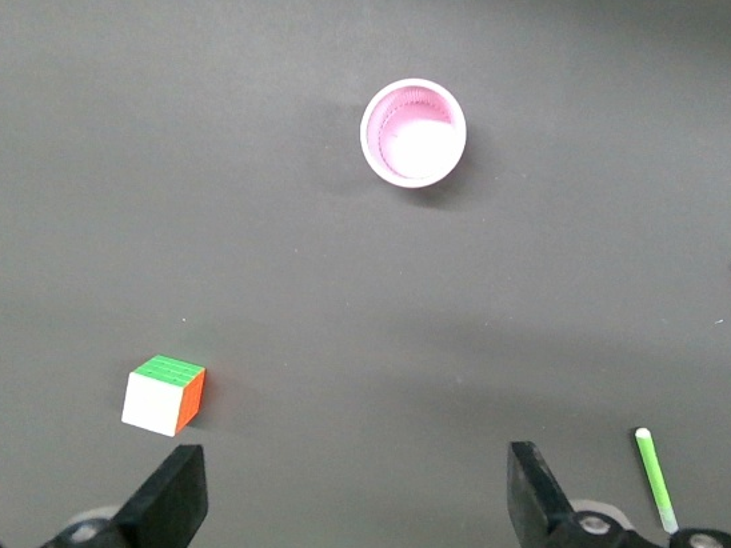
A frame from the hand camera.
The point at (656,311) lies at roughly 532 millimetres from the camera.
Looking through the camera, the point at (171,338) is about 609 millimetres away.
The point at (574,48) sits 497 millimetres from the camera.
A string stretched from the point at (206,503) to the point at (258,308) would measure 436 millimetres.
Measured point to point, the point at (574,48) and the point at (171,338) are 533 millimetres apart.
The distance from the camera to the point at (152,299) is 603 millimetres.
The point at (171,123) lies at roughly 562 millimetres from the camera.
